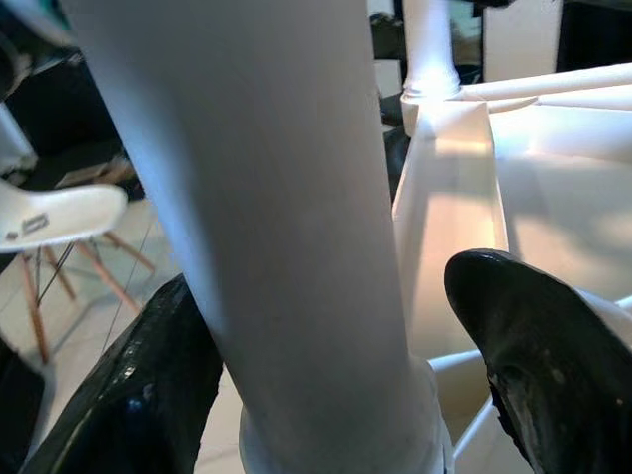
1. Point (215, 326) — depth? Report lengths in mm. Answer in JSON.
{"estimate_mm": 69}
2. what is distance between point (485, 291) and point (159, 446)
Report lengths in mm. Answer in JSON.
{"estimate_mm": 67}
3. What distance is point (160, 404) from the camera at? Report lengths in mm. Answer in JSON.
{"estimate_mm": 61}
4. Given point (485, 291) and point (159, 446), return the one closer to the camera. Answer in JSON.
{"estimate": "point (159, 446)"}
